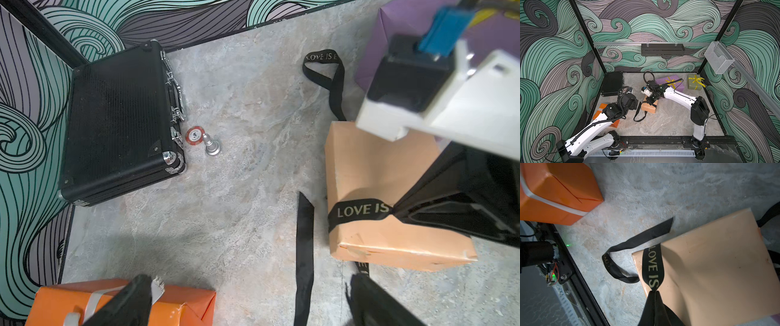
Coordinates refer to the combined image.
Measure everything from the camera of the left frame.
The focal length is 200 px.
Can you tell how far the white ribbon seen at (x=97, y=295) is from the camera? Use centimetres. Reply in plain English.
Close to 20.4 cm.
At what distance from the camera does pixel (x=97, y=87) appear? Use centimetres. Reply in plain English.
Approximately 41.6 cm.
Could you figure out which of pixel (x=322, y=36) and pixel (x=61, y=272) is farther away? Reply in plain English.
Pixel (x=322, y=36), by depth.
